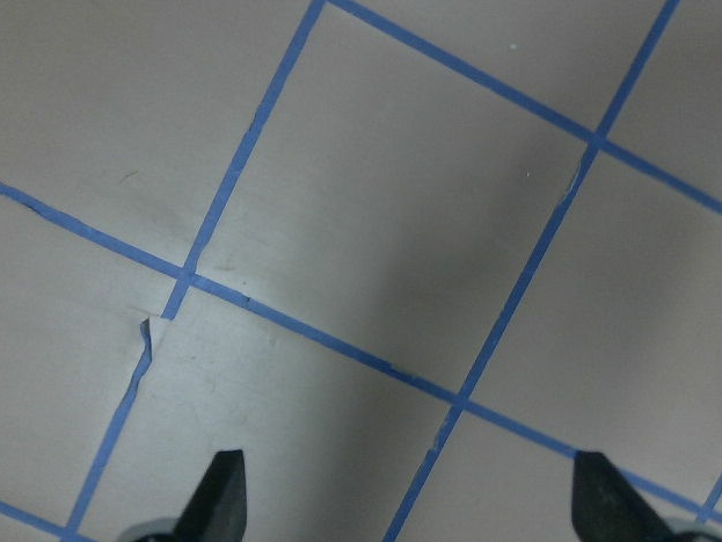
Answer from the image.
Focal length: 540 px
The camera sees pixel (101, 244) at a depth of 16.4 inches.
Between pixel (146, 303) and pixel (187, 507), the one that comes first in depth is pixel (187, 507).
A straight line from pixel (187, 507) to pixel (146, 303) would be 13.1 inches long.
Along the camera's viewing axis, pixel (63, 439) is 17.0 inches out.
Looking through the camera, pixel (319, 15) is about 16.0 inches away.
